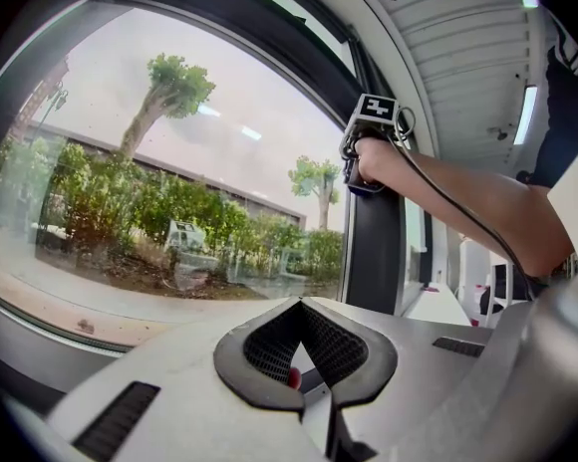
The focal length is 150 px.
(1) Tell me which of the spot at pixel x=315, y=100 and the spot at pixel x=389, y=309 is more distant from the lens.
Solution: Farther: the spot at pixel x=315, y=100
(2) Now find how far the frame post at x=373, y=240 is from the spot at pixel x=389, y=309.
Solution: approx 161 millimeters
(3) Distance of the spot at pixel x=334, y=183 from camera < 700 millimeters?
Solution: yes
